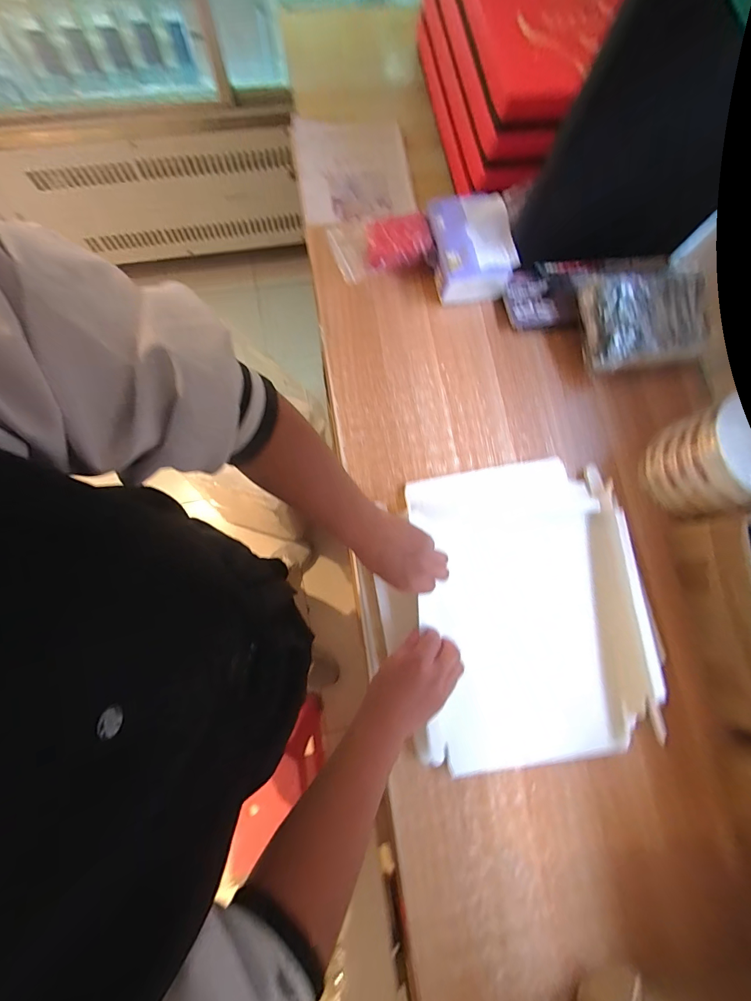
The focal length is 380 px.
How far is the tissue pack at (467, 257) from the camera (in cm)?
58.7
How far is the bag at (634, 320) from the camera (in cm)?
57.6
